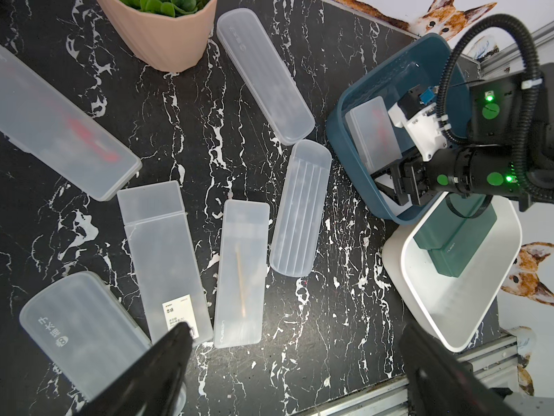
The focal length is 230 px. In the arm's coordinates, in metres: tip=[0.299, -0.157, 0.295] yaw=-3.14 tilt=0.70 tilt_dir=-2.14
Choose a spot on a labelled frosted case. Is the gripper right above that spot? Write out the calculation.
Labelled frosted case: pixel (244, 38)
Where the gripper would land: (221, 259)
Error right in the image ≈ 0.027 m
Error up in the image ≈ 0.328 m
Image right, in the arm's axes = (cos(yaw), sin(yaw)) = (cos(-3.14), sin(-3.14)) = (-1.000, -0.002)
Image up, in the arm's axes = (-sin(yaw), cos(yaw)) = (0.002, -1.000)
Move = error right × image right + error up × image up = 0.027 × (-1.000, -0.002) + 0.328 × (0.002, -1.000) = (-0.026, -0.328) m
New position = tip + move = (0.299, -0.157) + (-0.026, -0.328) = (0.273, -0.485) m
Distance to move = √((-0.026)² + (-0.328)²) = 0.329 m
Lined up (within 0.02 m)? 0.329 ≥ 0.02, so no
